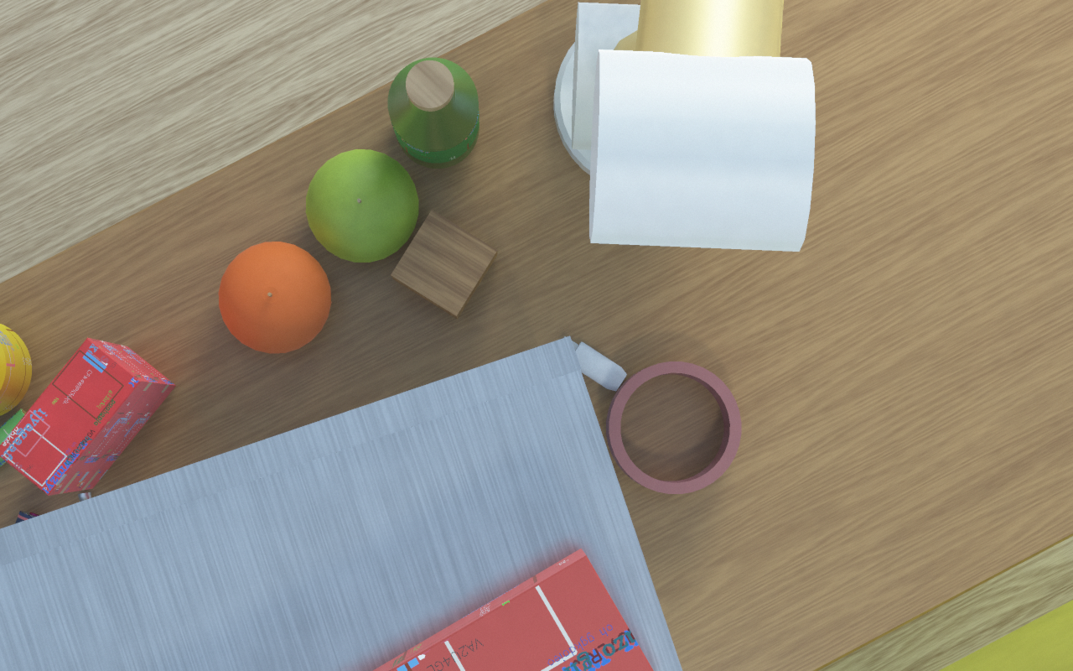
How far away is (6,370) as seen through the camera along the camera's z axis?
1.737 metres

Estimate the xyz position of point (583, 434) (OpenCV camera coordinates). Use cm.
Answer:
(2.2, 4.8, 125.6)

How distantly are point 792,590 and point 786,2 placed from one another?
0.419 m

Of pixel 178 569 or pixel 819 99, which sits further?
pixel 819 99

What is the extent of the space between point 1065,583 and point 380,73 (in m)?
0.851

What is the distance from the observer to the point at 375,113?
1.850 m

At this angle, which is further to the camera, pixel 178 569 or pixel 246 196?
pixel 246 196

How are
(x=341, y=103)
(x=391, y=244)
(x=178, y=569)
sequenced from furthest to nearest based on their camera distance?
(x=341, y=103) > (x=391, y=244) > (x=178, y=569)

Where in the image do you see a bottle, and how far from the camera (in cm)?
(434, 112), 164.7 cm

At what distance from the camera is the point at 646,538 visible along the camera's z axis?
1843mm

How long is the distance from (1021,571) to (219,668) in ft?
4.871

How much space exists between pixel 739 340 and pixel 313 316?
30.5cm

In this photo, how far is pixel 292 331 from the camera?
70.15 inches

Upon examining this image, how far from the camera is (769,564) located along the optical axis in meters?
1.844

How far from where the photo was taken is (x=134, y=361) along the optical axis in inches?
69.23

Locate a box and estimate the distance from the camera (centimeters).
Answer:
(85, 418), 165.4 centimeters

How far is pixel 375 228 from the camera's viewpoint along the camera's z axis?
1779 mm

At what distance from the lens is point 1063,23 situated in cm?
186.1

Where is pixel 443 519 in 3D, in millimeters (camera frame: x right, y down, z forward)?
(-45, 89, 1253)
